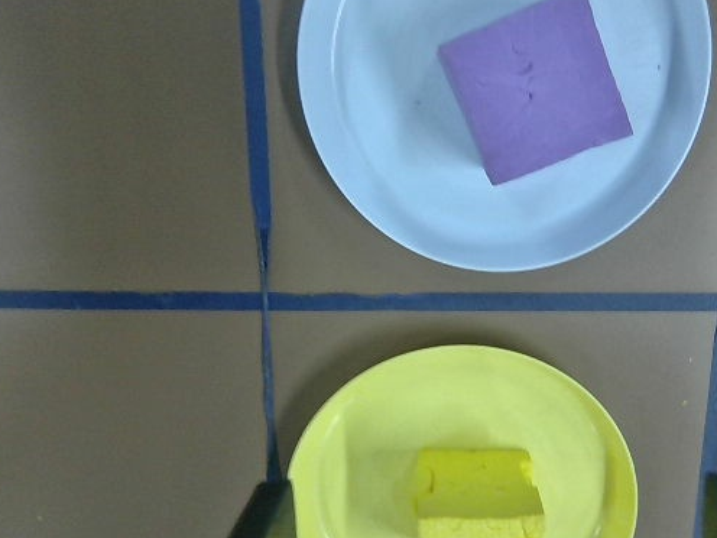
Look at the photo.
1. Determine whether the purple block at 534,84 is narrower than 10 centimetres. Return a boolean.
true
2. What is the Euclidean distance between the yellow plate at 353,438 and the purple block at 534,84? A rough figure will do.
Close to 22 centimetres.
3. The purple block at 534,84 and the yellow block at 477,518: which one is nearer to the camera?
Should be the purple block.
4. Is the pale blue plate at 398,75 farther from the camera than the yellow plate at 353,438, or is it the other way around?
Looks like the yellow plate.
